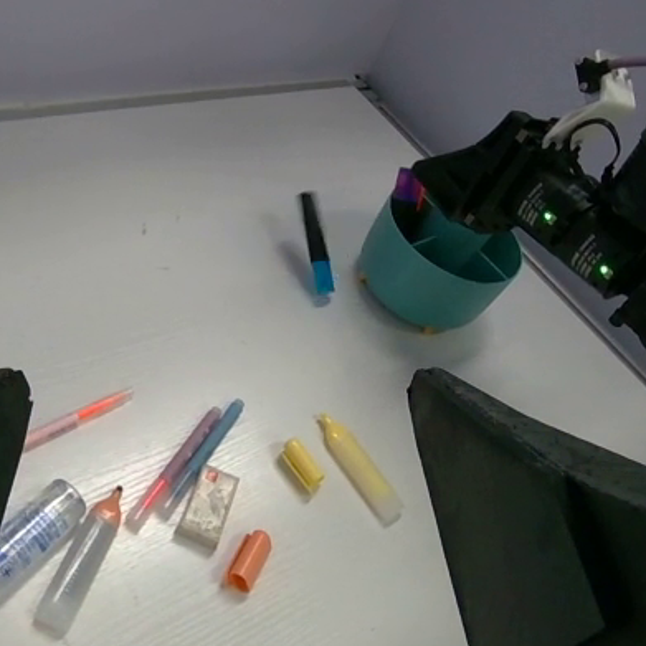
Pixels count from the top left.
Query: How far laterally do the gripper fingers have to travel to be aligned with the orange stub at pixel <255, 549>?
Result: 1.5 centimeters to the right
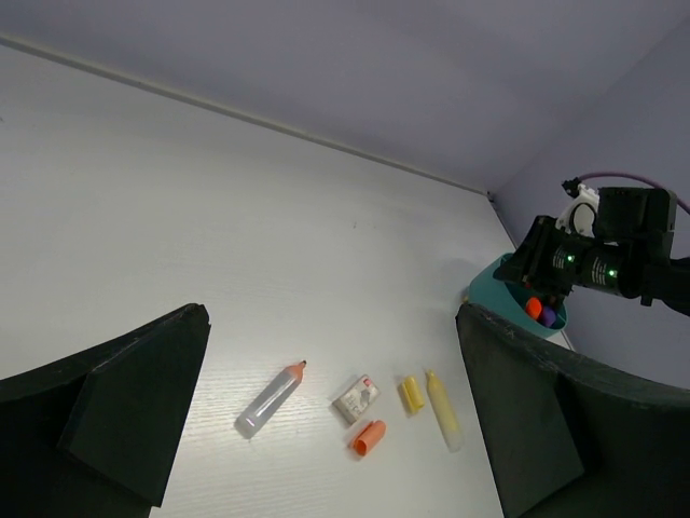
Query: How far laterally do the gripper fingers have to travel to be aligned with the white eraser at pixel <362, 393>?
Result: 2.3 centimeters to the right
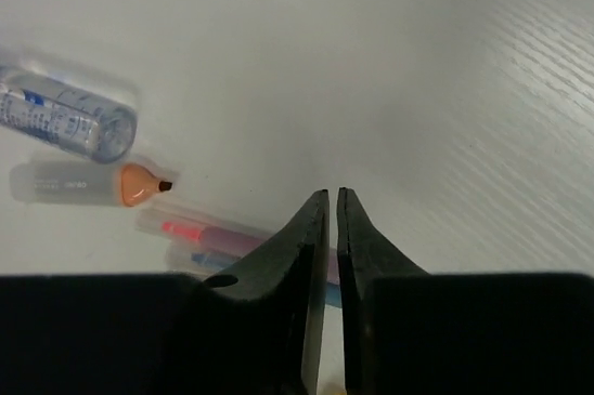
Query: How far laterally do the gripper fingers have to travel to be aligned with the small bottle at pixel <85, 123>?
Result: 12.7 centimeters to the left
